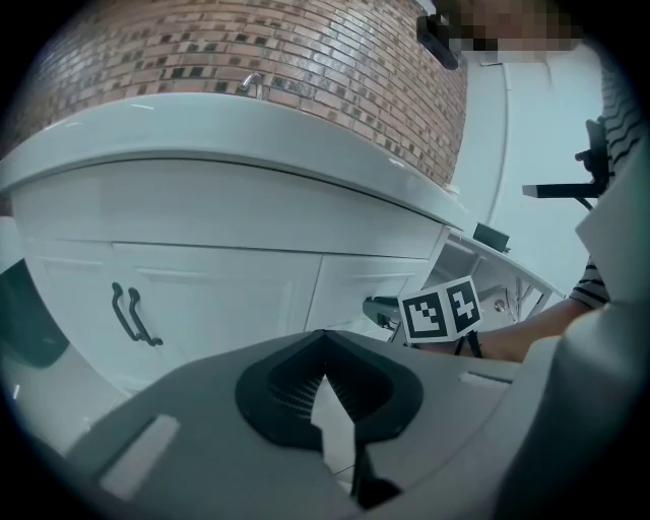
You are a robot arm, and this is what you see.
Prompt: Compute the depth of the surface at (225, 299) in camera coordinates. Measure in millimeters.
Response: Its depth is about 185 mm.

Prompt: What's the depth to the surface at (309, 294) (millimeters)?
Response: That's 236 mm.

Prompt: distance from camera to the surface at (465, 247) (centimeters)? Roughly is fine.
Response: Estimated at 89 cm.

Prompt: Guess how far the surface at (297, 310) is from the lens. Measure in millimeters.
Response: That's 242 mm.

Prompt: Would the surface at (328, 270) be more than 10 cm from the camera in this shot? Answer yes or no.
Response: Yes

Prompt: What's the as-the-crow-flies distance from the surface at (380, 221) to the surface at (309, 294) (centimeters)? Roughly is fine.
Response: About 16 cm, straight-line.

